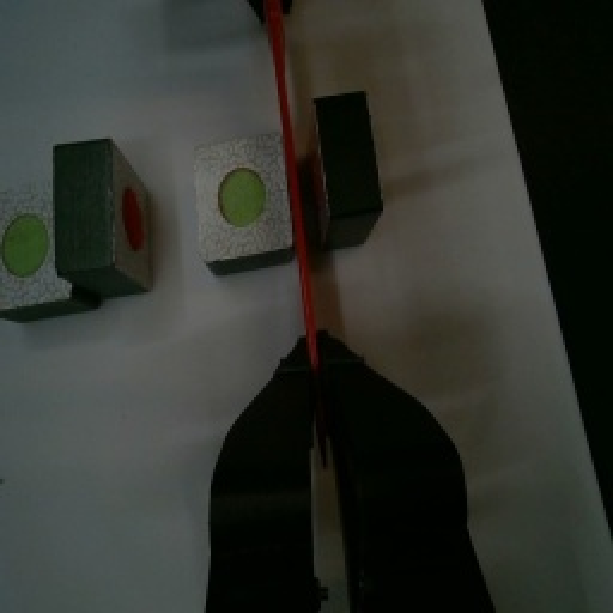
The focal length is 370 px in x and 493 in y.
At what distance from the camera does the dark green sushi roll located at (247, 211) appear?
~133 mm
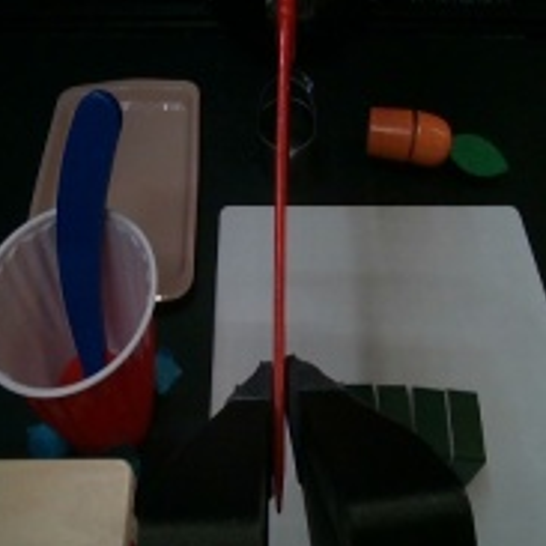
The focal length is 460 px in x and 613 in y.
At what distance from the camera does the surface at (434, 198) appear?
~423 mm
